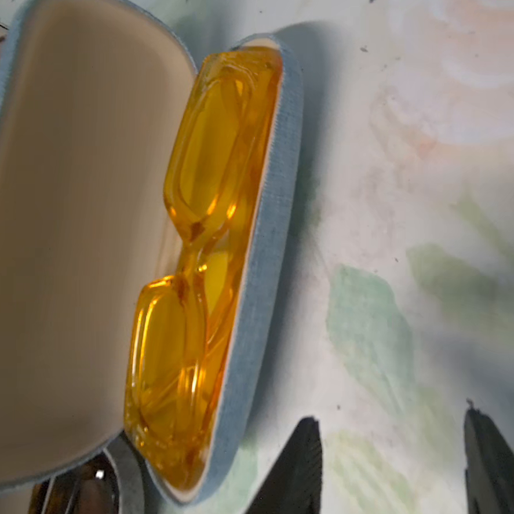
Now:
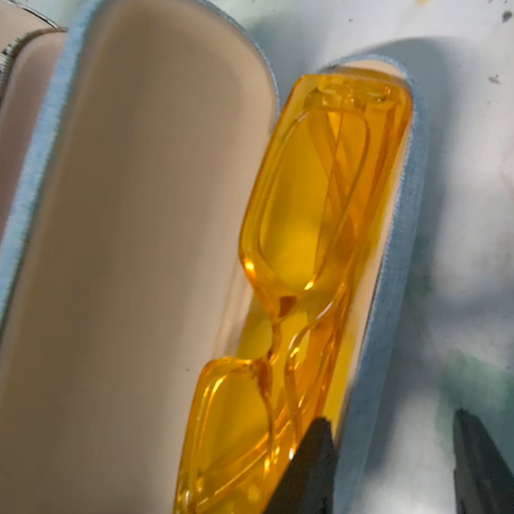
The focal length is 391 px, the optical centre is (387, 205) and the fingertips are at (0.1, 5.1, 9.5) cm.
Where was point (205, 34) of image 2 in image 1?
[127, 26]
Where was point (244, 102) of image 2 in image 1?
[169, 81]
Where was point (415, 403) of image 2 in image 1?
[310, 310]
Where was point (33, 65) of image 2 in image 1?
out of view
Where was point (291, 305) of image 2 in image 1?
[198, 230]
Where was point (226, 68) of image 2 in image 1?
[151, 54]
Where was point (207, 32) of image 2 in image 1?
[128, 24]
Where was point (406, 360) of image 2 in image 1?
[304, 277]
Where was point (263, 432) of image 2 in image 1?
[180, 327]
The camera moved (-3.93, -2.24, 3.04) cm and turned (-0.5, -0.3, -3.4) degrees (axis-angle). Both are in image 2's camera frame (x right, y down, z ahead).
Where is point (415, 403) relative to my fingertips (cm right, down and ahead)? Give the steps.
In image 1: (310, 310)
Lens distortion: small
Corrected for the turn = (310, 310) rotated by (0.5, 0.3, 3.4) degrees = (306, 302)
Disparity in x = 306 − 415 = -109 px
Pixels from centre = 306 − 387 = -81 px
Depth = (focal length × move right − pixels from centre × move ahead) / disparity = (391 × (-3.93) − (-81) × 3.04) / (-109) = (-1536.63 − (-246.24)) / (-109) = -1290.39 / (-109) = 11.8 cm
Right of the camera ≈ 0.8 cm
Down from the camera ≈ 5.6 cm
Offset = (right, down, depth) − fingertips = (0.8, 5.6, 11.8) − (0.1, 5.1, 9.5) = (0.7, 0.5, 2.3) cm
If I closed now, would that point be between the fingertips? no
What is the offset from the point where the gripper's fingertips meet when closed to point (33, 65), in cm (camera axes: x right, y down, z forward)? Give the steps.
In image 1: out of view, so can't triangulate
Estimated depth ≈ 15.3 cm
Right of the camera ≈ -13.9 cm
Down from the camera ≈ -5.1 cm
Offset = (right, down, depth) − fingertips = (-13.9, -5.1, 15.3) − (0.1, 5.1, 9.5) = (-14.0, -10.2, 5.8) cm
If I closed now, would that point be between the fingertips? no
